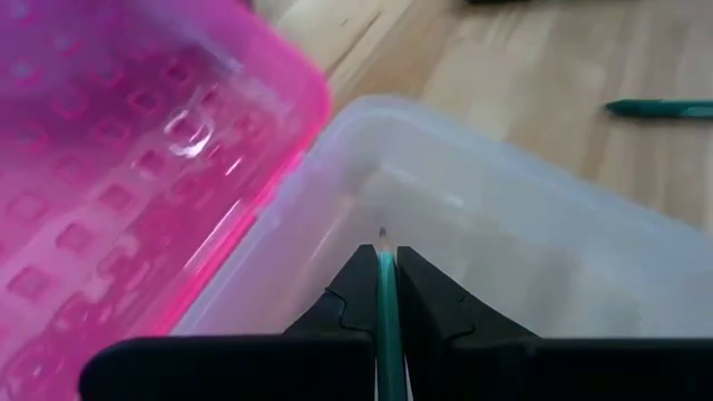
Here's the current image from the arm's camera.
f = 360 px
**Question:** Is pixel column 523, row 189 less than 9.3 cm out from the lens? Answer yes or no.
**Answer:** no

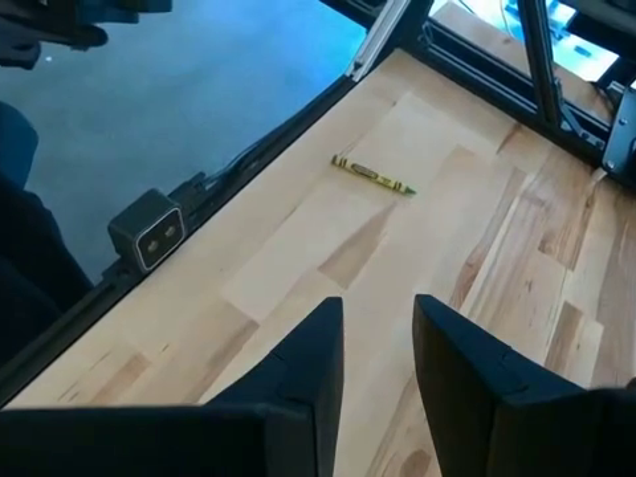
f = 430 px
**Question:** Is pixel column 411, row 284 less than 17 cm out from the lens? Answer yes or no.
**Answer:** no

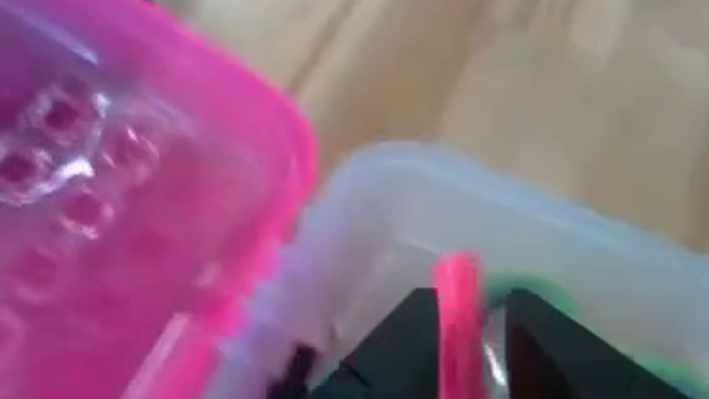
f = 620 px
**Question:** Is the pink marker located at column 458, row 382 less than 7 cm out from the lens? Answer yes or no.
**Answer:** no

